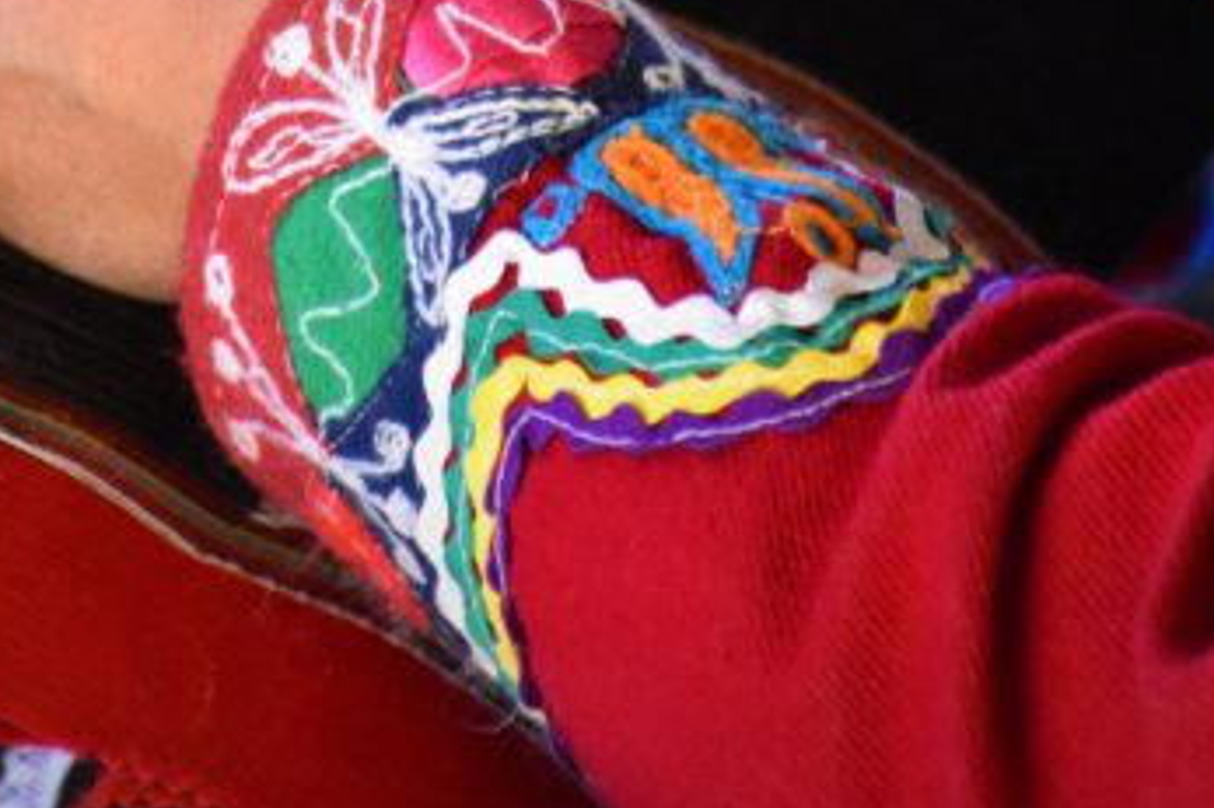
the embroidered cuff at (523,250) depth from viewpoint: 63.9 cm
